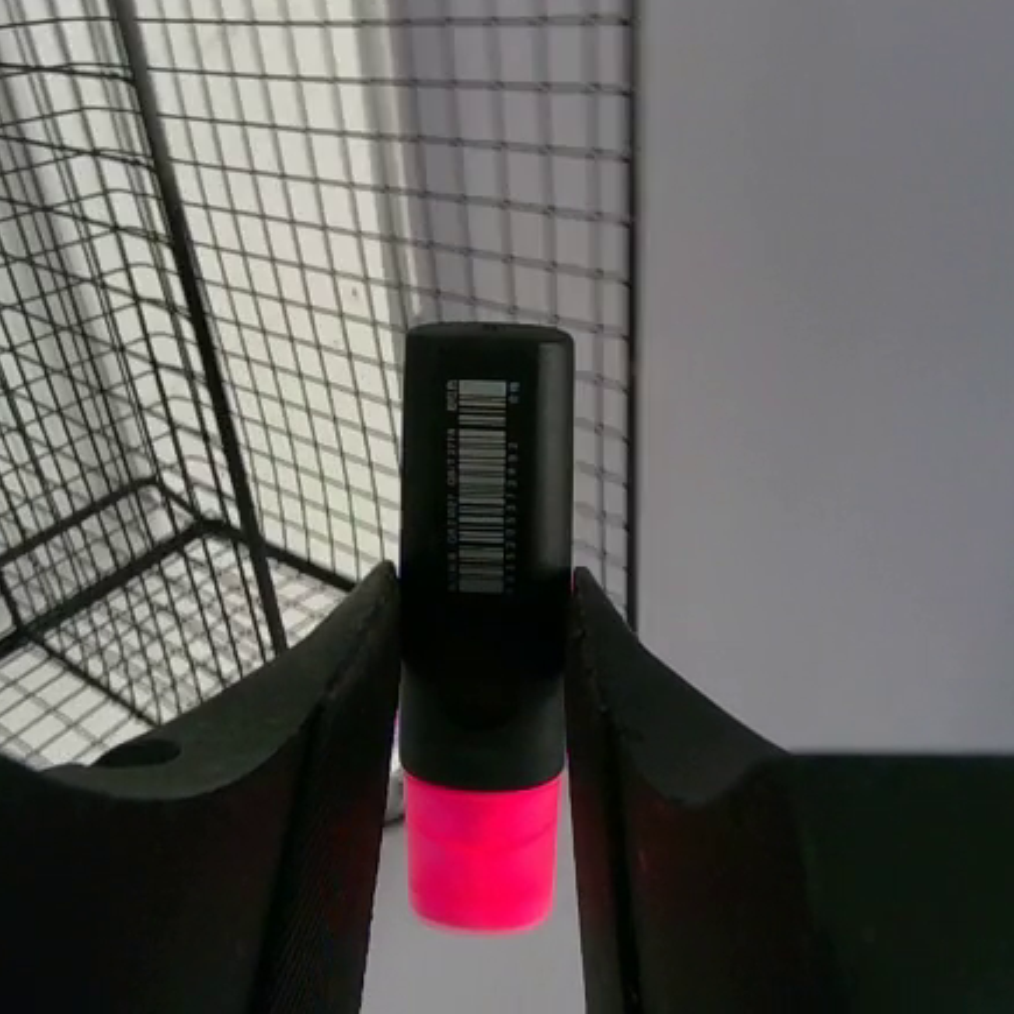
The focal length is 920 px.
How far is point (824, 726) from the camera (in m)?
0.47
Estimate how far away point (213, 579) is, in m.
0.37
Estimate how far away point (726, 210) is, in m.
0.37
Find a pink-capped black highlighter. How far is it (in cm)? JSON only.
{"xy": [486, 432], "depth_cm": 12.8}
